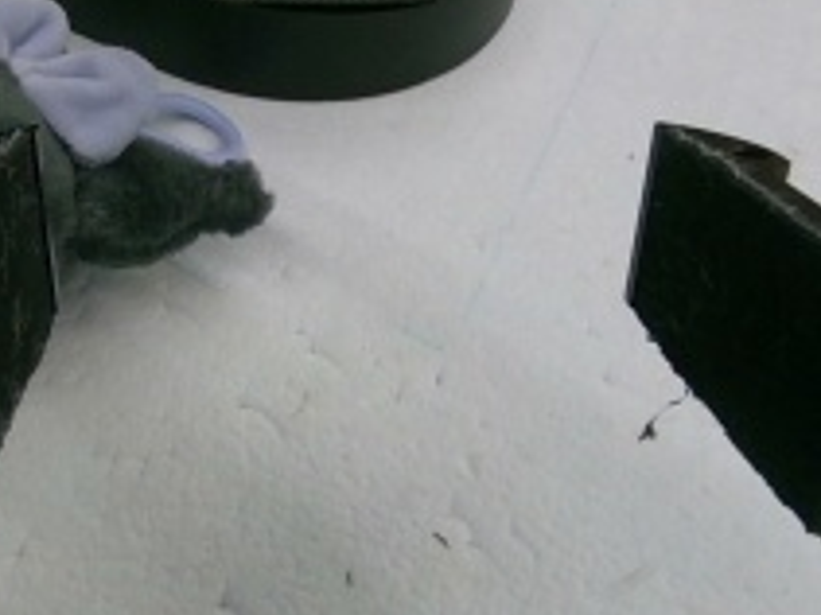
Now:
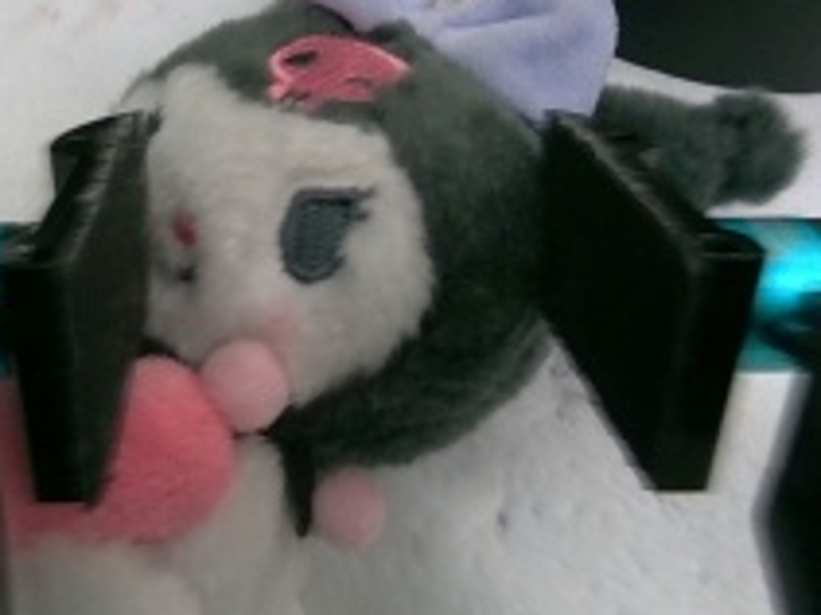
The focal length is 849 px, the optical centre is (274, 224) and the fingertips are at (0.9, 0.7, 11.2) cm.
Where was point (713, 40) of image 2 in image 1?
[258, 67]
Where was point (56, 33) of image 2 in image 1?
out of view
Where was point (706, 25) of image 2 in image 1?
[251, 56]
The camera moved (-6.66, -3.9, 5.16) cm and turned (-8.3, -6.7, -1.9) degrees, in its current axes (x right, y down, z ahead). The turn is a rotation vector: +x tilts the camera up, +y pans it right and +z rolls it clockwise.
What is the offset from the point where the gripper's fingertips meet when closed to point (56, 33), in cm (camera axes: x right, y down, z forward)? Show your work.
Same point in image 1: out of view, so can't triangulate
Depth by eye ≈ 17.2 cm
Right of the camera = (x - centre x) · depth / focal length = (56 - 274) · 17.2 / 849 = -4.4 cm
Down from the camera = (y - centre y) · depth / focal length = (33 - 224) · 17.2 / 849 = -3.9 cm
From the fingertips = (right, down, depth) - fingertips = (-4.4, -3.9, 17.2) - (0.9, 0.7, 11.2) = (-5.3, -4.6, 6.0) cm
Would the fingertips close on that exact spot? no
